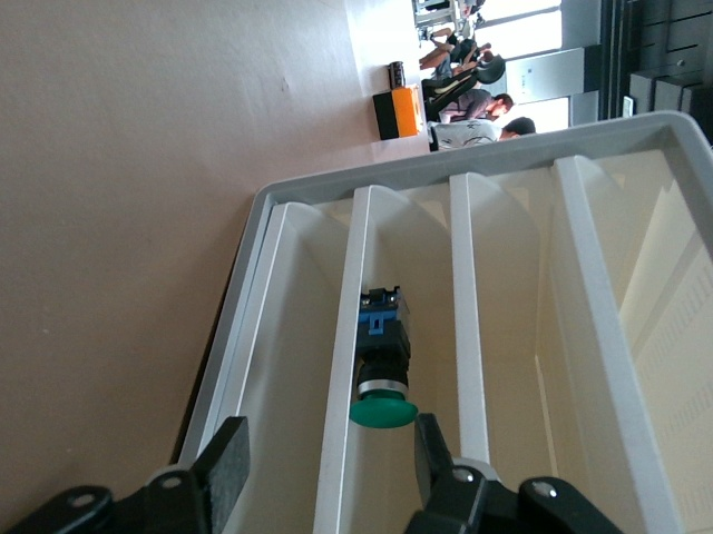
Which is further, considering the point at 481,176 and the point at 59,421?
the point at 481,176

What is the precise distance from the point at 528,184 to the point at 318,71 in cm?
29.9

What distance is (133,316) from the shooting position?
210 millimetres

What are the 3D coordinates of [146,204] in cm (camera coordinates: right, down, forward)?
(-11.2, -3.5, 22.4)

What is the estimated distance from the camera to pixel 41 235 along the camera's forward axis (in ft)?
0.557

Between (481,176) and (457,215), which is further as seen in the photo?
(481,176)

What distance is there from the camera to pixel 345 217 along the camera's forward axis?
1.100 feet

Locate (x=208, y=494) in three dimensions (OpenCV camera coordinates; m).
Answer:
(-0.041, 0.061, 0.118)

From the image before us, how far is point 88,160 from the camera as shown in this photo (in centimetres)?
19.3

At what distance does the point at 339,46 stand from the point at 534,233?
1.287 feet

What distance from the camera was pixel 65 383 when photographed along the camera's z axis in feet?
0.573

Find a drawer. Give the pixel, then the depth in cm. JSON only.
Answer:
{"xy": [334, 467], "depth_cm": 21.0}

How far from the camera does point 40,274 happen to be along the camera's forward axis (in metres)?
0.169

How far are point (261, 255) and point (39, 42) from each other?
165mm

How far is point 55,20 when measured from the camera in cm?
18.3

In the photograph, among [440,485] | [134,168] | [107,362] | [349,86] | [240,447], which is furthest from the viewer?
[349,86]

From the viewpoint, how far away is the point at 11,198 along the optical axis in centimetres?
16.0

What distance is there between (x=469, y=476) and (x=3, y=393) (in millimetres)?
161
